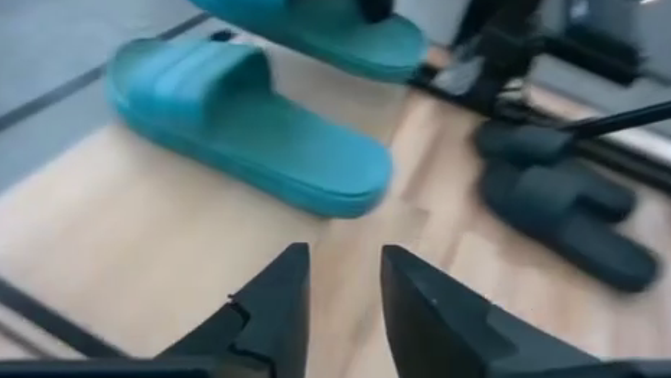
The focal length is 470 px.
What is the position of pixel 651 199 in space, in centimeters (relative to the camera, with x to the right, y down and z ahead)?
(46.3, 1.6, 71.3)

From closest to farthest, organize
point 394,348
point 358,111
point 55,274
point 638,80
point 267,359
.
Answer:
point 267,359, point 394,348, point 55,274, point 358,111, point 638,80

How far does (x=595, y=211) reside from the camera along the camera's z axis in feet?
2.133

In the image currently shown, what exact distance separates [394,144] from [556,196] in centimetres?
21.4

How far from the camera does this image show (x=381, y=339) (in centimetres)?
44.5

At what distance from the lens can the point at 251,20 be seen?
1.317 feet

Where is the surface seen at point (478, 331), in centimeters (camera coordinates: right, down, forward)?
(2.0, 2.0, 6.7)

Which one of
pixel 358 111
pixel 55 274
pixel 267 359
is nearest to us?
pixel 267 359

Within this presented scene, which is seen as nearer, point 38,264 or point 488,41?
point 38,264

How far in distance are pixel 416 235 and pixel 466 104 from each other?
0.329 metres

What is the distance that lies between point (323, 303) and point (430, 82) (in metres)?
0.485

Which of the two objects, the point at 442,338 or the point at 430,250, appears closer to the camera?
the point at 442,338

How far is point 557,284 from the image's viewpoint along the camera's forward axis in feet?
1.797

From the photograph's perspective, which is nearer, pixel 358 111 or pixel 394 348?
pixel 394 348

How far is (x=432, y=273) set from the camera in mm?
89

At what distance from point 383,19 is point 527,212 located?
0.315 meters

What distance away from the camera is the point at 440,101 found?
77.5cm

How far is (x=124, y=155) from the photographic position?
0.531 meters

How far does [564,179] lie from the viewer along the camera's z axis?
0.616 m

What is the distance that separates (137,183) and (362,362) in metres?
0.304

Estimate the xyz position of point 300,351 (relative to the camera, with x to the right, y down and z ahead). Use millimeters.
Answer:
(-6, 30, 85)

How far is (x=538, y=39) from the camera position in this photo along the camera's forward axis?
710 millimetres

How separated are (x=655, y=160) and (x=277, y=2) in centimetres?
68.9
